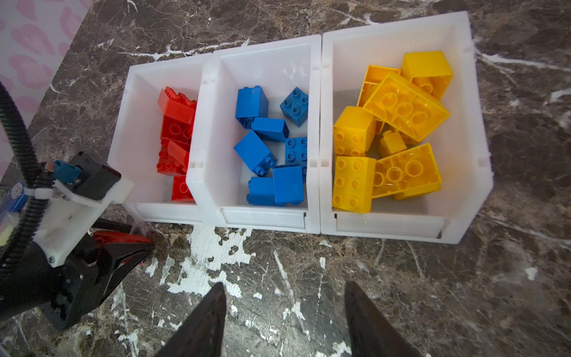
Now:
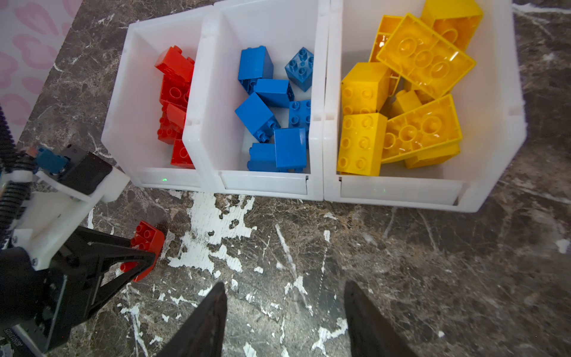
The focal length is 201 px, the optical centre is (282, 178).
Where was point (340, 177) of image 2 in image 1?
[335, 213]
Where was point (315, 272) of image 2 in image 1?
[312, 298]
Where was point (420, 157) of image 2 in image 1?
[406, 193]
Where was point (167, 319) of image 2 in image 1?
hidden
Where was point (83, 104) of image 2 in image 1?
[81, 127]
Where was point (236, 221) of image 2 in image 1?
[236, 248]
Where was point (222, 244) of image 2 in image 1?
[222, 270]
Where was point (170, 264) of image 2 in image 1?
[170, 290]
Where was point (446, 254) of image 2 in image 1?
[431, 281]
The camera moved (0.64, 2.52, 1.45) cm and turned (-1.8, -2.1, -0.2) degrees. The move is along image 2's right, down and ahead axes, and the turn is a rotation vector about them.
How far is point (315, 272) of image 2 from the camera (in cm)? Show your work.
Same point in image 1: (312, 298)
Lens distortion: small, but non-square pixels can throw off triangulation
Estimated depth ≈ 21.2 cm
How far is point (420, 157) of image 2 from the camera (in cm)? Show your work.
Same point in image 1: (406, 193)
Lens distortion: small
Corrected for the turn = (406, 193) rotated by (1.8, 2.1, 0.2) degrees = (416, 187)
Shift in y = 187 − 157 = 30 px
Pixels from centre = 187 − 178 = 9 px
Depth = (focal length × move down − pixels from centre × move ahead) / shift = (201 × 2.52 − 9 × 1.45) / 30 = (506.52 − 13.05) / 30 = 493.47 / 30 = 16.4 cm
